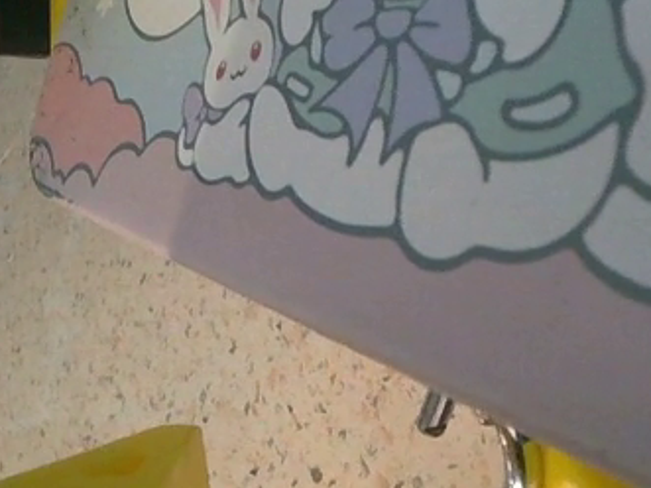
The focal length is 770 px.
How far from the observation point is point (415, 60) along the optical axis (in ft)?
0.201

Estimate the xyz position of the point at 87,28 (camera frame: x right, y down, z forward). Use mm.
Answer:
(-38, -34, 122)

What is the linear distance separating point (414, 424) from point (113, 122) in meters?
0.086

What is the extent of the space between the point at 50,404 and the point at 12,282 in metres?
0.078

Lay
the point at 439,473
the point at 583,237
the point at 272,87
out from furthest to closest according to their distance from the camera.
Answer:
the point at 439,473 > the point at 272,87 > the point at 583,237

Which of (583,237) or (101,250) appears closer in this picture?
(583,237)

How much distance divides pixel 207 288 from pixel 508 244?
0.179 m

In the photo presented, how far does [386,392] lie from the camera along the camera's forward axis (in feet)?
0.535

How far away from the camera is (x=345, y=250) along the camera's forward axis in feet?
0.207

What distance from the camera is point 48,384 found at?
29.8 centimetres

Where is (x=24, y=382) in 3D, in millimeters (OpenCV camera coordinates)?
(-119, 55, 315)

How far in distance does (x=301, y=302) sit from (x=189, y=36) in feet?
0.142

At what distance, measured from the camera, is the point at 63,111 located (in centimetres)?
12.3

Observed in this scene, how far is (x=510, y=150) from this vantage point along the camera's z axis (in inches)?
2.03

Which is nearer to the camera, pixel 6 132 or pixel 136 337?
pixel 136 337

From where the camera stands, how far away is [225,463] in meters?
0.203

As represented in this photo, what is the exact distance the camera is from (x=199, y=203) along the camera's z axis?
0.272 ft

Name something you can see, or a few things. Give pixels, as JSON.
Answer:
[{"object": "small bright metal stub", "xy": [433, 412]}]
